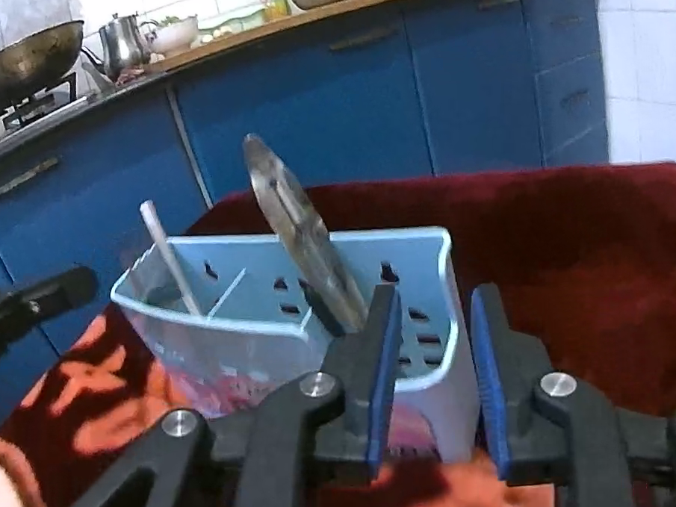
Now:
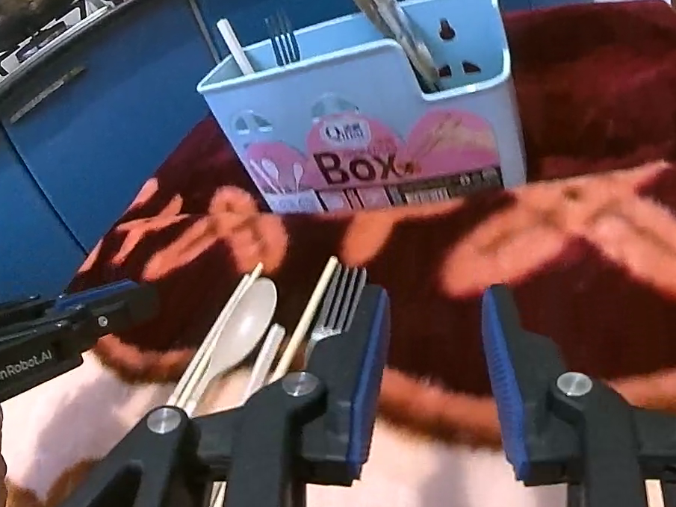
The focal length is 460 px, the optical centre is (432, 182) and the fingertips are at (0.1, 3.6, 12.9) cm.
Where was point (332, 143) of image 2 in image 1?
[243, 395]
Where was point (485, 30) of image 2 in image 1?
[434, 283]
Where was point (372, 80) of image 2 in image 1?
[275, 363]
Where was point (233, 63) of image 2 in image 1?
[159, 255]
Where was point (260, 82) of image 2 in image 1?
[163, 320]
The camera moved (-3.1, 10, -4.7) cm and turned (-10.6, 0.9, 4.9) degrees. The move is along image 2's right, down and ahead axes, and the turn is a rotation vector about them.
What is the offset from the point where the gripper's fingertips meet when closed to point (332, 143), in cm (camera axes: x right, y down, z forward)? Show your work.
Same point in image 1: (243, 395)
Lens distortion: too large to triangulate
Depth by eye ≈ 26.4 cm
Right of the camera ≈ -5.9 cm
Down from the camera ≈ -2.3 cm
Offset = (right, down, depth) − fingertips = (-5.9, -2.3, 26.4) − (0.1, 3.6, 12.9) = (-6.0, -5.9, 13.5) cm
Is that point where the fingertips would close? no
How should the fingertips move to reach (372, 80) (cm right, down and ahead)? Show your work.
Same point in image 1: (275, 363)
Lens distortion: too large to triangulate
Depth by eye ≈ 23.5 cm
Right of the camera = (x − centre x) × depth ÷ focal length = (372 − 432) × 23.5 ÷ 460 = -3.1 cm
Down from the camera = (y − centre y) × depth ÷ focal length = (80 − 182) × 23.5 ÷ 460 = -5.2 cm
Offset = (right, down, depth) − fingertips = (-3.1, -5.2, 23.5) − (0.1, 3.6, 12.9) = (-3.2, -8.8, 10.6) cm
Is that point where the fingertips would close? no
